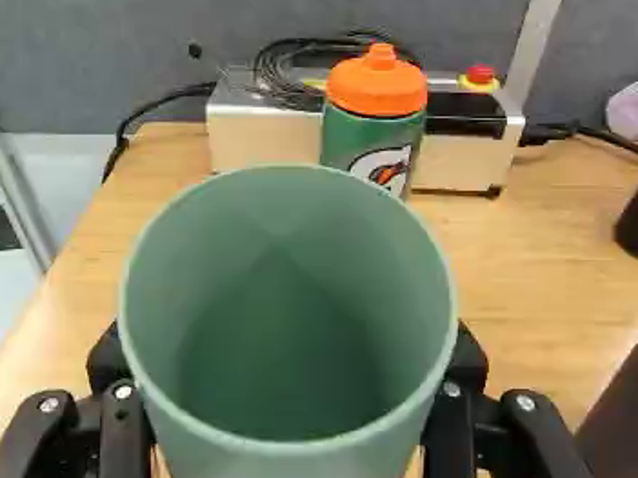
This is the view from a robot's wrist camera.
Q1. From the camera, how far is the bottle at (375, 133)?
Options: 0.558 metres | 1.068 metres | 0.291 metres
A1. 0.291 metres

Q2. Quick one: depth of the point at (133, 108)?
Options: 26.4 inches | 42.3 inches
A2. 26.4 inches

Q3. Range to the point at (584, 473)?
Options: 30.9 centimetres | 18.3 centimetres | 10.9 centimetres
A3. 10.9 centimetres

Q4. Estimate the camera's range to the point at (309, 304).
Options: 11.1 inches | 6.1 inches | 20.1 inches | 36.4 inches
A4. 6.1 inches

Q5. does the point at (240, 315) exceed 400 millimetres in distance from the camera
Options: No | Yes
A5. No

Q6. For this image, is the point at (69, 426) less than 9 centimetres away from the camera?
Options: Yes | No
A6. No

